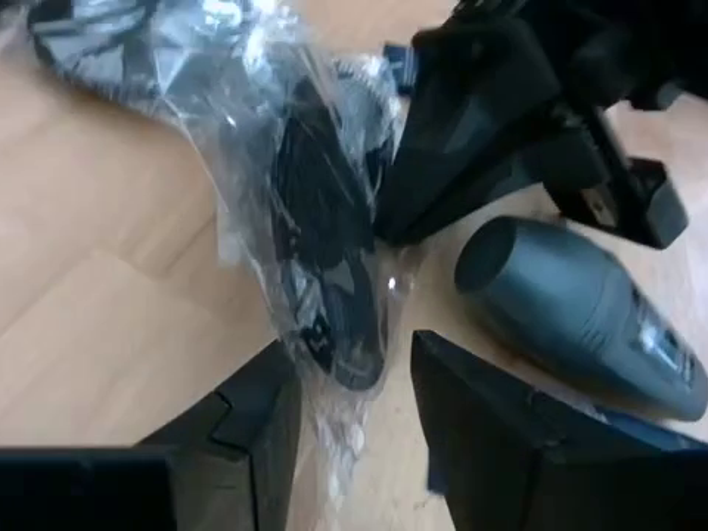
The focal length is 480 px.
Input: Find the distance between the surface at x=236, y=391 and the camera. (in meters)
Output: ~0.072 m
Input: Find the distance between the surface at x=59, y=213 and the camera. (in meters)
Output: ~0.135 m
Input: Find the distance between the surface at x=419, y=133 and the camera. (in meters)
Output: ~0.174 m
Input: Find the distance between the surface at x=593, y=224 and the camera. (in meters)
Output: ~0.225 m
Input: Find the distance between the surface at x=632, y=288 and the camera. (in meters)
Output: ~0.174 m
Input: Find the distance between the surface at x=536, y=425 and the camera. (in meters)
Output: ~0.066 m
